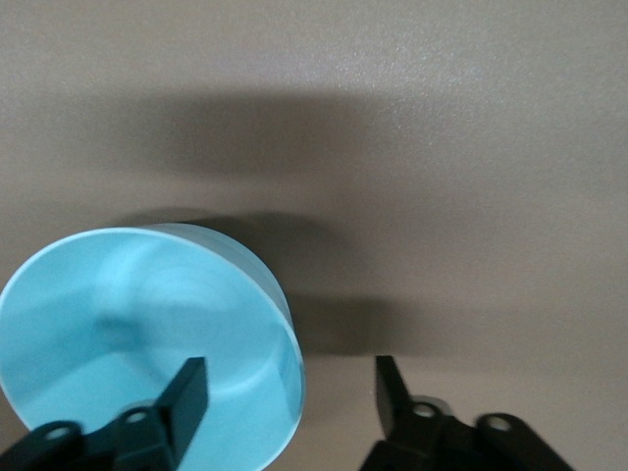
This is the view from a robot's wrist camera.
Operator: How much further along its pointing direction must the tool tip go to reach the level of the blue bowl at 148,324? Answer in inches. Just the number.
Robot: 1.1
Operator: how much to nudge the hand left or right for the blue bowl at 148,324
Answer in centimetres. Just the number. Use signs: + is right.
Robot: -7.3
